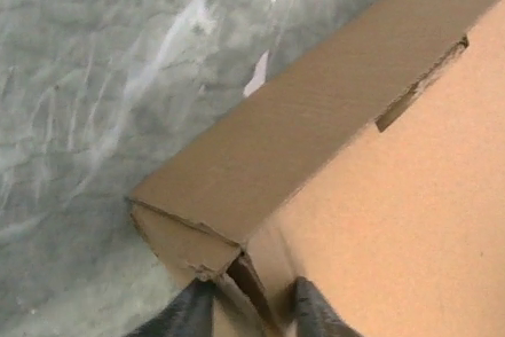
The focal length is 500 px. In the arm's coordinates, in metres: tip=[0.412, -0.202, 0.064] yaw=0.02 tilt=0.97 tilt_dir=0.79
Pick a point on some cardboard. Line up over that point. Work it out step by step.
Cardboard: at (353, 186)
Where the gripper would land: (167, 253)
Gap right in the picture ~ 0.029 m
Gap up in the picture ~ 0.029 m
Picture right, in the arm's axes = (cos(yaw), sin(yaw)) = (cos(0.02), sin(0.02)) = (1.000, 0.020)
Picture up, in the arm's axes = (-sin(yaw), cos(yaw)) = (-0.020, 1.000)
Move = gap right * picture right + gap up * picture up = 0.029 * (1.000, 0.020) + 0.029 * (-0.020, 1.000) = (0.028, 0.030) m
New position = tip + move = (0.412, -0.202) + (0.028, 0.030) = (0.440, -0.172) m
Distance to move = sqrt(0.028**2 + 0.030**2) = 0.041 m
Lined up already (within 0.02 m)? 0.041 >= 0.02, so no
